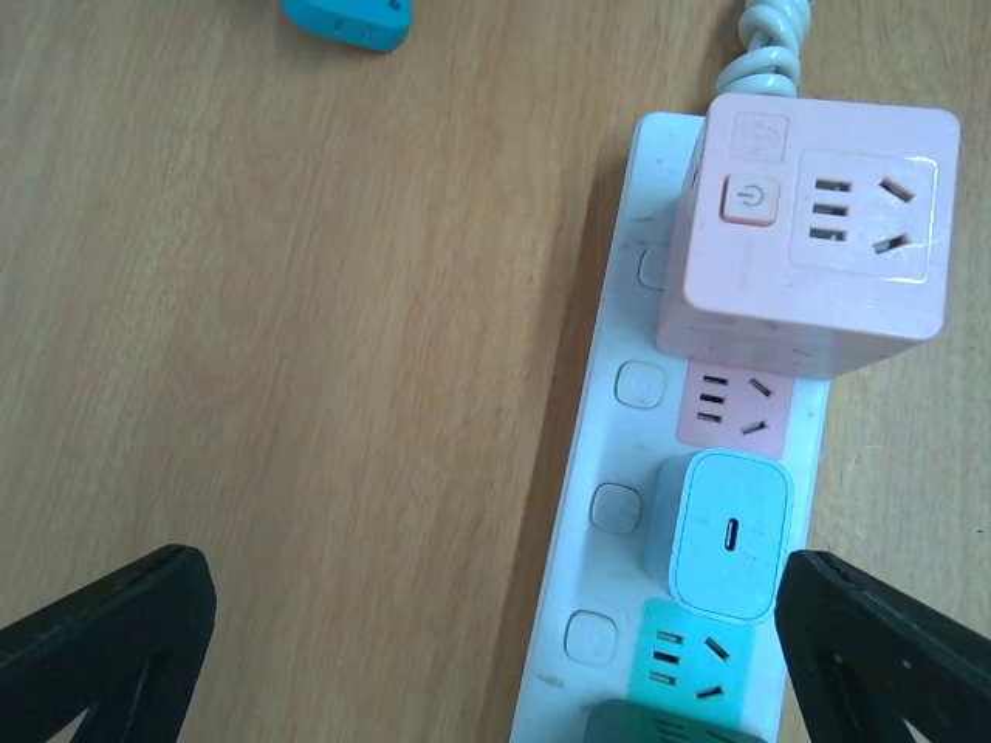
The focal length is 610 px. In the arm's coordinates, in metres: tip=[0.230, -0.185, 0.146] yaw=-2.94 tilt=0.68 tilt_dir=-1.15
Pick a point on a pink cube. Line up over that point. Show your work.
Pink cube: pixel (813, 232)
Where the gripper would land: (551, 535)
Gap right in the picture ≈ 0.069 m
Gap up in the picture ≈ 0.077 m
Picture right, in the arm's axes = (cos(yaw), sin(yaw)) = (cos(-2.94), sin(-2.94)) = (-0.980, -0.200)
Picture up, in the arm's axes = (-sin(yaw), cos(yaw)) = (0.200, -0.980)
Move = gap right · picture right + gap up · picture up = 0.069 · (-0.980, -0.200) + 0.077 · (0.200, -0.980) = (-0.052, -0.089) m
New position = tip + move = (0.230, -0.185) + (-0.052, -0.089) = (0.178, -0.274) m
Distance to move = √((-0.052)² + (-0.089)²) = 0.103 m
Lined up to begin with (within 0.02 m)? 0.103 ≥ 0.02, so no
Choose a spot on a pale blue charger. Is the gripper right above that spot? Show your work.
Pale blue charger: pixel (731, 534)
Where the gripper would land: (551, 535)
Gap right in the picture ≈ 0.049 m
Gap up in the picture ≈ 0.004 m
Picture right, in the arm's axes = (cos(yaw), sin(yaw)) = (cos(-2.94), sin(-2.94)) = (-0.980, -0.200)
Picture up, in the arm's axes = (-sin(yaw), cos(yaw)) = (0.200, -0.980)
Move = gap right · picture right + gap up · picture up = 0.049 · (-0.980, -0.200) + 0.004 · (0.200, -0.980) = (-0.047, -0.014) m
New position = tip + move = (0.230, -0.185) + (-0.047, -0.014) = (0.183, -0.199) m
Distance to move = √((-0.047)² + (-0.014)²) = 0.049 m
Lined up (within 0.02 m)? 0.049 ≥ 0.02, so no
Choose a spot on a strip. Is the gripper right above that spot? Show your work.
Strip: pixel (612, 449)
Where the gripper would land: (551, 535)
Gap right in the picture ≈ 0.020 m
Gap up in the picture ≈ 0.029 m
Picture right, in the arm's axes = (cos(yaw), sin(yaw)) = (cos(-2.94), sin(-2.94)) = (-0.980, -0.200)
Picture up, in the arm's axes = (-sin(yaw), cos(yaw)) = (0.200, -0.980)
Move = gap right · picture right + gap up · picture up = 0.020 · (-0.980, -0.200) + 0.029 · (0.200, -0.980) = (-0.014, -0.032) m
New position = tip + move = (0.230, -0.185) + (-0.014, -0.032) = (0.216, -0.217) m
Distance to move = √((-0.014)² + (-0.032)²) = 0.035 m
Lined up (within 0.02 m)? 0.035 ≥ 0.02, so no
